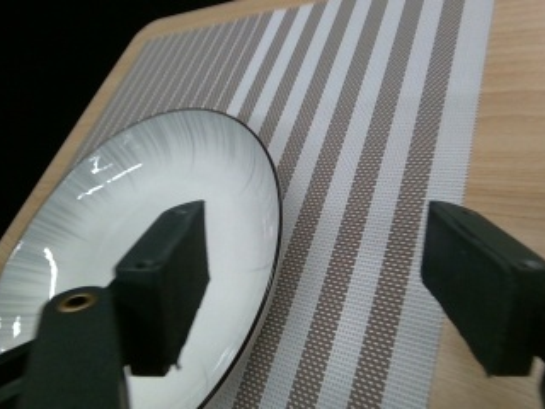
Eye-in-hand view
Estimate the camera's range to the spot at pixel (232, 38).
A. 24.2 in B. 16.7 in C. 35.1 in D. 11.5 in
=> D
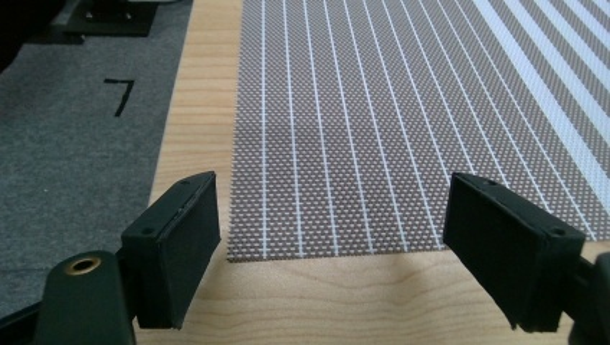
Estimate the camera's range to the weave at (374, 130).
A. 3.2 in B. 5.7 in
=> B
